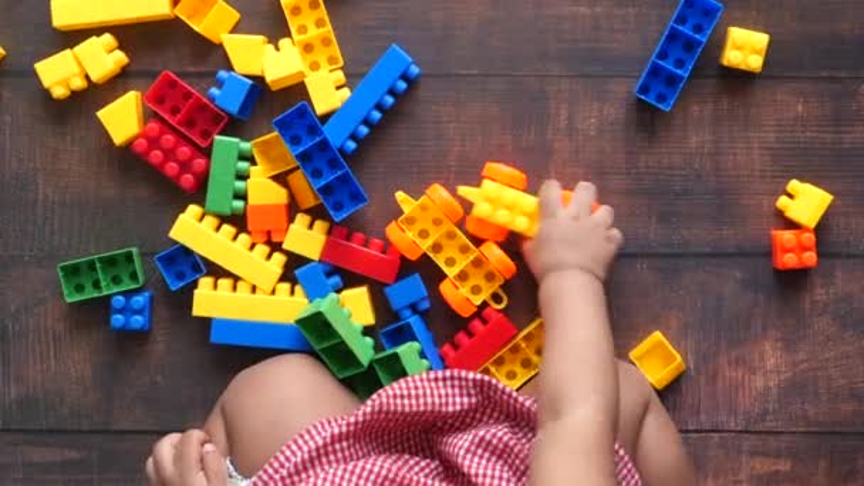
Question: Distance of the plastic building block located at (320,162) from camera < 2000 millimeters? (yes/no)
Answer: yes

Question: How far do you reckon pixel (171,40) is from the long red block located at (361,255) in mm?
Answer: 227 millimeters

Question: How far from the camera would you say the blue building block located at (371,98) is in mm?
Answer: 1186 millimeters

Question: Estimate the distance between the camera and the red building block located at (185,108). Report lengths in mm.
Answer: 1193 millimeters

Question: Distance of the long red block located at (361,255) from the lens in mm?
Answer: 1194 millimeters

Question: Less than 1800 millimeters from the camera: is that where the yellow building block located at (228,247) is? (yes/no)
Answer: yes

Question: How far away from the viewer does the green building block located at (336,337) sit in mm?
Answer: 1172 millimeters

